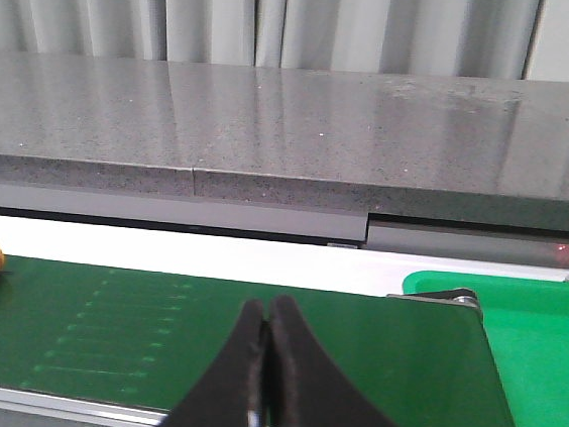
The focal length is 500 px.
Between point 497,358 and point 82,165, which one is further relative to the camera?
point 82,165

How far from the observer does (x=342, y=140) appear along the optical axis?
28.26 inches

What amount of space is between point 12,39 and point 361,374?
123.5cm

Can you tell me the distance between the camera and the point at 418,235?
2.048 ft

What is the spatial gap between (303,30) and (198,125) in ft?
1.52

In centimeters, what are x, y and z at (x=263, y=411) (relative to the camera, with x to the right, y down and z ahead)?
(-0.3, 3.1, 7.8)

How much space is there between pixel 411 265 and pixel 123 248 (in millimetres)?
353

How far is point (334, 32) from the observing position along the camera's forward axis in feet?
3.68

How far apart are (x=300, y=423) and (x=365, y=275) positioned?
530 mm

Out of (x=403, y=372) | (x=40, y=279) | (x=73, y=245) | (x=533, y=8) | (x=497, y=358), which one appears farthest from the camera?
(x=533, y=8)

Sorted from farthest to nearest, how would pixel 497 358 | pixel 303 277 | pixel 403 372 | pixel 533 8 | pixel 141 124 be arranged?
pixel 533 8 → pixel 141 124 → pixel 303 277 → pixel 497 358 → pixel 403 372

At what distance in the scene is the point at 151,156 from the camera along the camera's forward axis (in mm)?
637

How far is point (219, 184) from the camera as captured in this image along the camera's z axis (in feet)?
2.01

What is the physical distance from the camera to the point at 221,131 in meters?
0.73

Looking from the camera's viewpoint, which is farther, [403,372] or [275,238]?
[275,238]

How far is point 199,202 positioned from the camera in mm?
634

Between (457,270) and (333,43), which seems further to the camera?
(333,43)

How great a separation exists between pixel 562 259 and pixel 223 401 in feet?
2.09

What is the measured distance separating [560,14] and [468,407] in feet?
3.25

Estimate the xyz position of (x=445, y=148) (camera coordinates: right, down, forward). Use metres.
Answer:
(0.224, -0.090, 0.703)

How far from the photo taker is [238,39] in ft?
3.63

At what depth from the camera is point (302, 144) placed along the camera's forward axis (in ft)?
2.29

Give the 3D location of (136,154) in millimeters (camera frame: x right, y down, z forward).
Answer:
(-193, -76, 642)
